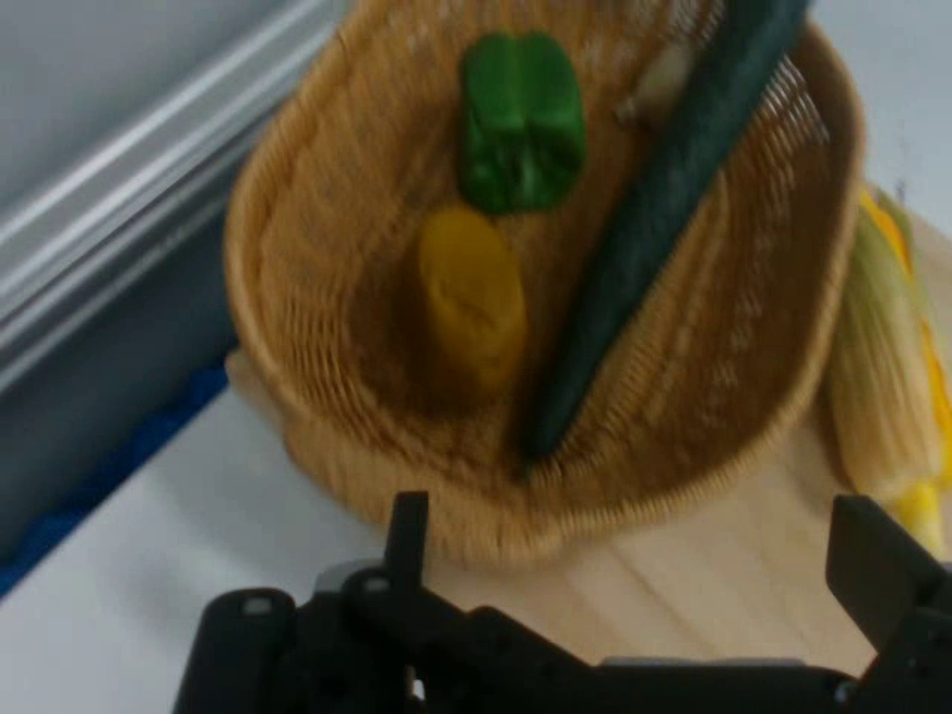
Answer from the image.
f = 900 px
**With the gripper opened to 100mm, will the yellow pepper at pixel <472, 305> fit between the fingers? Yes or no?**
yes

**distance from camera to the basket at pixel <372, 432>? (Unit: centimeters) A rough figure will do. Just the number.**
42

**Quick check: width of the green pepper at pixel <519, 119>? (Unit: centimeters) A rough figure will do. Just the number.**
6

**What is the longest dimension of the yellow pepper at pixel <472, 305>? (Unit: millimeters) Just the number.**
94

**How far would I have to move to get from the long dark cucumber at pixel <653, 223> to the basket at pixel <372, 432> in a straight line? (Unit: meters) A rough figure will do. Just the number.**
0.16

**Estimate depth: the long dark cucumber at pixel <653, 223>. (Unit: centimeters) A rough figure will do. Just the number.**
42

